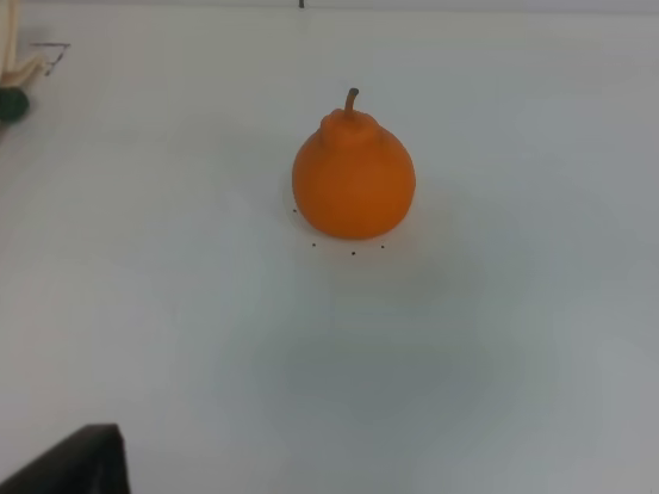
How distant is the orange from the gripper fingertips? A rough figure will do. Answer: Around 14 inches
